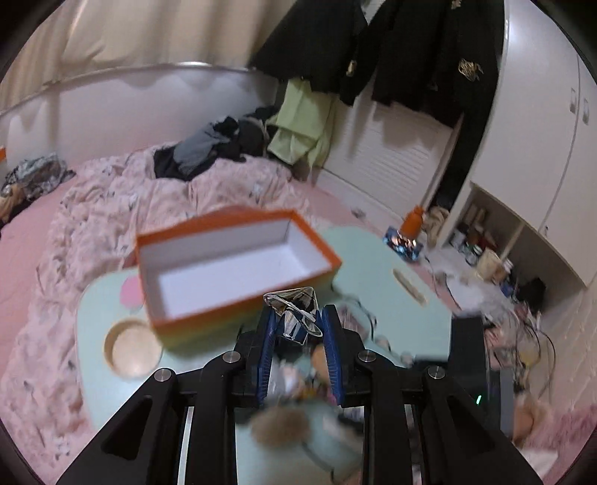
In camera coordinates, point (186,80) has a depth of 872 mm.
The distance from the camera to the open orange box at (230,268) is 318 mm.
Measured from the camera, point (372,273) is 407 mm away.
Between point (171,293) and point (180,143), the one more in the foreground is point (171,293).
